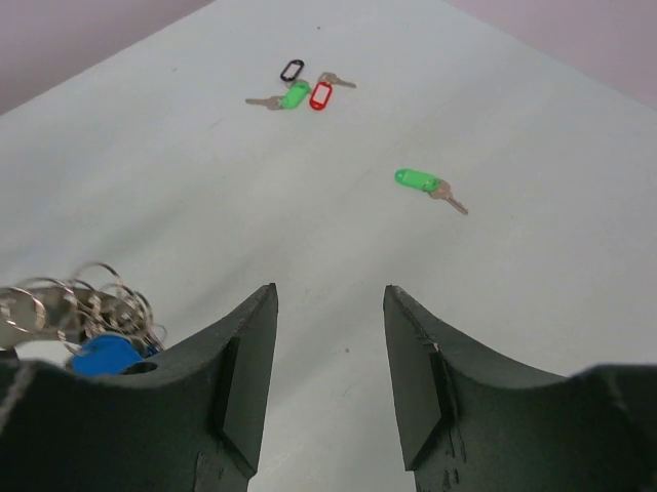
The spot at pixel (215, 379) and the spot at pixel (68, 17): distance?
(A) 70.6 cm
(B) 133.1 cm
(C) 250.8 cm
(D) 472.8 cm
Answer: (A)
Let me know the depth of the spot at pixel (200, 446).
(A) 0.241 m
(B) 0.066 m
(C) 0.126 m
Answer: (B)
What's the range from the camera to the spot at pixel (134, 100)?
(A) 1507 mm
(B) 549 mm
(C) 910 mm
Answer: (B)
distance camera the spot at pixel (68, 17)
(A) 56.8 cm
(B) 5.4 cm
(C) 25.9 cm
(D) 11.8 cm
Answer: (A)
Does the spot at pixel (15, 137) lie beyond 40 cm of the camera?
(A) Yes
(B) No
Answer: (A)
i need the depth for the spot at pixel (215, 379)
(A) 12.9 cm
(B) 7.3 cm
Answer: (B)
